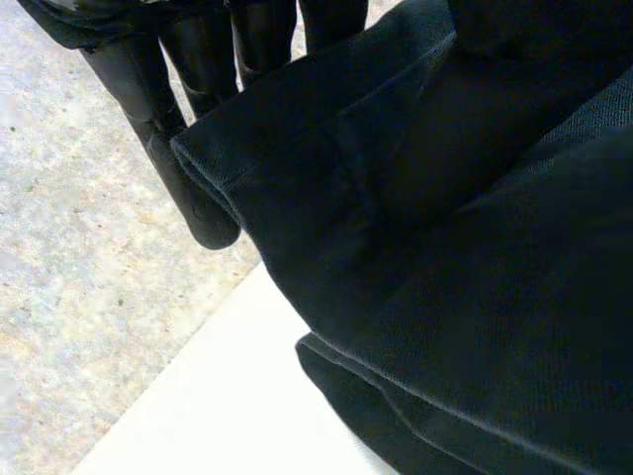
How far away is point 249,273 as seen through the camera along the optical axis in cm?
54.8

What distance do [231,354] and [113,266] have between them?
0.713 feet

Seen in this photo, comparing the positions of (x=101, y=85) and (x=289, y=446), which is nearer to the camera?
(x=289, y=446)

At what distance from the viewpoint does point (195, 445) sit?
0.939 ft

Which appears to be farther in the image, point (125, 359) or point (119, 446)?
point (125, 359)

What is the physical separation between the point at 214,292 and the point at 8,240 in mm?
239

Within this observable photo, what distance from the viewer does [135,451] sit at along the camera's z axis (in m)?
0.362

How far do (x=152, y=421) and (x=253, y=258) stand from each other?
23.7 centimetres

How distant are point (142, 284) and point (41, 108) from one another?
235mm

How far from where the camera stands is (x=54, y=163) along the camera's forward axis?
0.450 meters

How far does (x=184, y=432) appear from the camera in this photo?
12.43 inches

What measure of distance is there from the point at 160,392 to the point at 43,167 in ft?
0.962

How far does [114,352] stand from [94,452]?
11.6 centimetres

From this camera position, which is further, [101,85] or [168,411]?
[101,85]

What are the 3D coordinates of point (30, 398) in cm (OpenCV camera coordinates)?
(-33.2, 18.2, 44.5)

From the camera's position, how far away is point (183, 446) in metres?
0.299

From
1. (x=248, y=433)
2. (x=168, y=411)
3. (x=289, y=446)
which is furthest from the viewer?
(x=168, y=411)

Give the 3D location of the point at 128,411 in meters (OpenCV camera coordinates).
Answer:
(-0.237, 0.214, 0.483)

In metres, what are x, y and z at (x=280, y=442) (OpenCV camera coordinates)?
(-0.021, 0.115, 0.221)

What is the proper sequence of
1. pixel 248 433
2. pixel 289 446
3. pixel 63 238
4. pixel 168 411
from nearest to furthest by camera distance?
pixel 289 446, pixel 248 433, pixel 168 411, pixel 63 238

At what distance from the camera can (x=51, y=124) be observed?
1.470 ft

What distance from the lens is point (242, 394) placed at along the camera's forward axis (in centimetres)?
29.4

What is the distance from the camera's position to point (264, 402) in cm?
26.4
